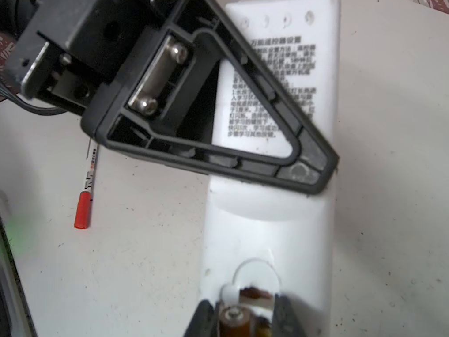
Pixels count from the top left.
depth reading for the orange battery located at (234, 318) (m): 0.09
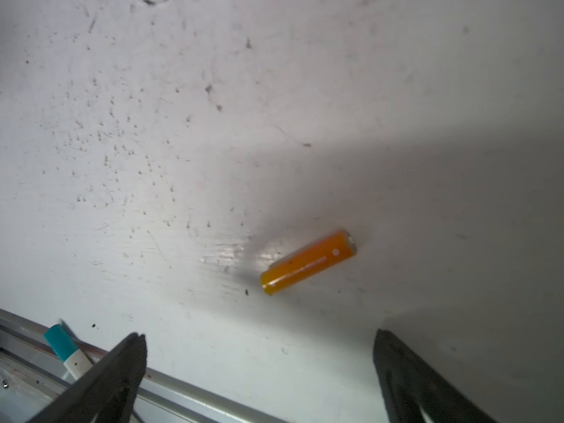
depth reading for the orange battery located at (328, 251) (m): 0.09
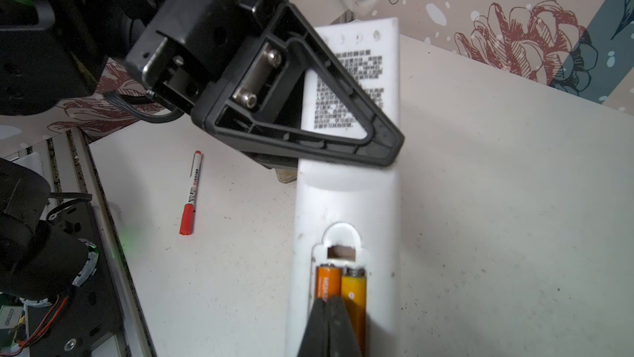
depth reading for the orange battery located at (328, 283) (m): 0.09
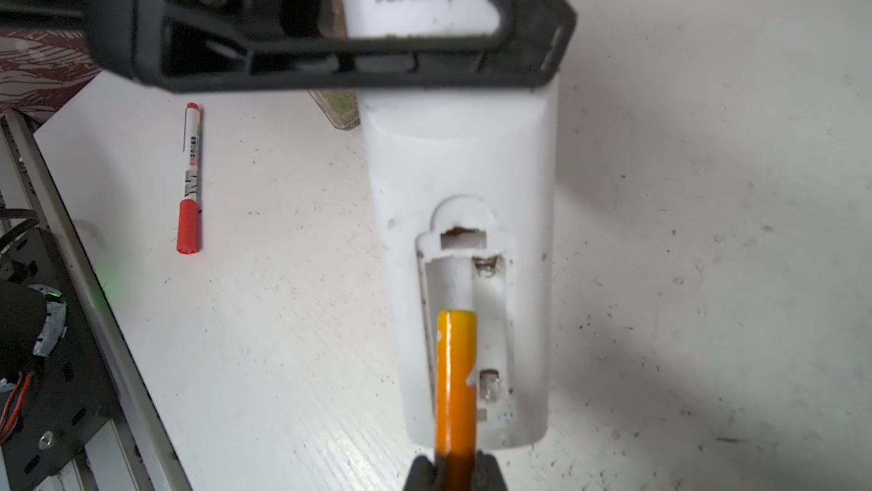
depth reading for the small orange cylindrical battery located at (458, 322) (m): 0.10
